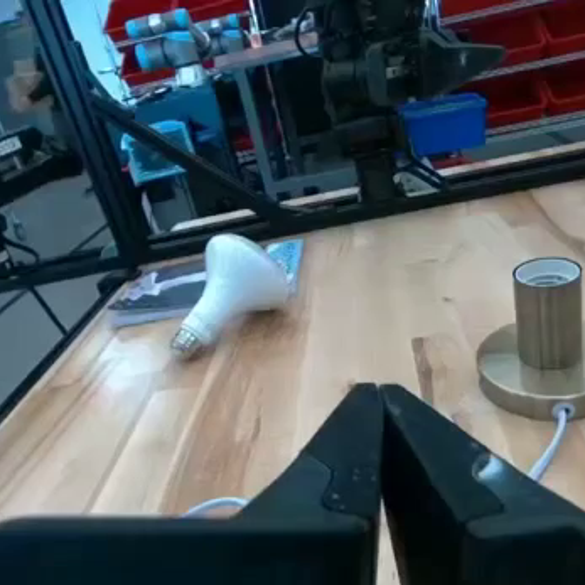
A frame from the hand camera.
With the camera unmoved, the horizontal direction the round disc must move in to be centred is left.
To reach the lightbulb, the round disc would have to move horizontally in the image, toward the left.
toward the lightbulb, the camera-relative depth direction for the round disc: farther
